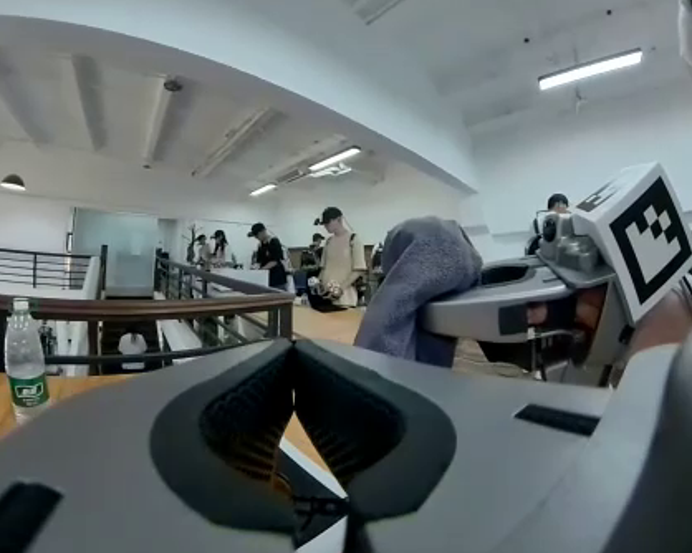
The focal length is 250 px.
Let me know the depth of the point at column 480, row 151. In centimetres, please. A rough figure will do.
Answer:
about 364 centimetres
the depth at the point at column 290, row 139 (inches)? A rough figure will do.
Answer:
about 164 inches
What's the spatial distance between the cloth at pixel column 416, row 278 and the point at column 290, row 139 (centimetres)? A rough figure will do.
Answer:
about 487 centimetres
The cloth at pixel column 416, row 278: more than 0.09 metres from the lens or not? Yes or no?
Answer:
yes
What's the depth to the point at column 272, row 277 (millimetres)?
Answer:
about 2999 millimetres
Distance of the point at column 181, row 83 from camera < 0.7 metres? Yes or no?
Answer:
no
